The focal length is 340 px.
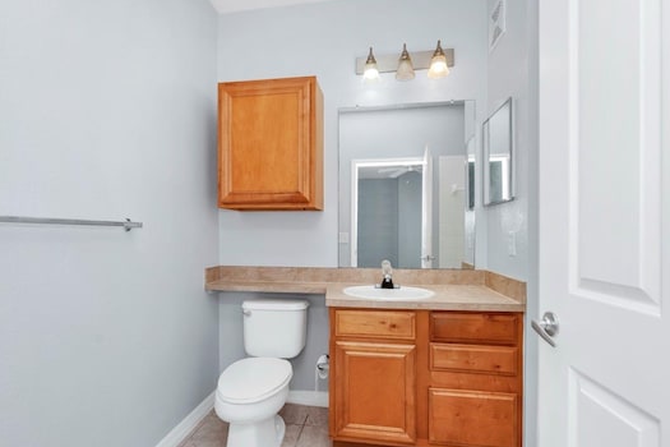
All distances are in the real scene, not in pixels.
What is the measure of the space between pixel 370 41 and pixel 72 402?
2378 mm

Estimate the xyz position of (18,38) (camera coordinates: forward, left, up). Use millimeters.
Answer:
(1022, 960, 558)

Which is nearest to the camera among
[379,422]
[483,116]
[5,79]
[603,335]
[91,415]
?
[603,335]

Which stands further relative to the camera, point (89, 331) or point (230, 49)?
point (230, 49)

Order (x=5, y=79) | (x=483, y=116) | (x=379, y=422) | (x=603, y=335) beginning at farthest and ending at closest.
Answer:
(x=483, y=116)
(x=379, y=422)
(x=5, y=79)
(x=603, y=335)

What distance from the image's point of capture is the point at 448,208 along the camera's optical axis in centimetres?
215

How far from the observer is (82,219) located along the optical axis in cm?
125

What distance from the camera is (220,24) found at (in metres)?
2.35

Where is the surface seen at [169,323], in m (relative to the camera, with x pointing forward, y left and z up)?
(1.76, 0.87, -0.52)

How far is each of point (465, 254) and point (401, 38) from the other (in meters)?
1.40

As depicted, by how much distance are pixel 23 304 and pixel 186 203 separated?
1.00 m

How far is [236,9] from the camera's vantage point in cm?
232

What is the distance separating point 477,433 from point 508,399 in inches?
8.5

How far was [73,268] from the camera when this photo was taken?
120 cm

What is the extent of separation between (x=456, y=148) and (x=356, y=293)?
1.08 metres

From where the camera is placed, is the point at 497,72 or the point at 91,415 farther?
the point at 497,72

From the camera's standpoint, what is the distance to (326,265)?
2257 millimetres

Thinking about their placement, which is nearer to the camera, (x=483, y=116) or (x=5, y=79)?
(x=5, y=79)

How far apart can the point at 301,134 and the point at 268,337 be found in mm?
1211

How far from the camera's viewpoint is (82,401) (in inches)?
48.3

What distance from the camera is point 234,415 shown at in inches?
58.8

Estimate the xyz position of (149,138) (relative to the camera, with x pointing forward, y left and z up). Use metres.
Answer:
(1.64, 0.89, 0.41)

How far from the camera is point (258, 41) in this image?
2.31 m
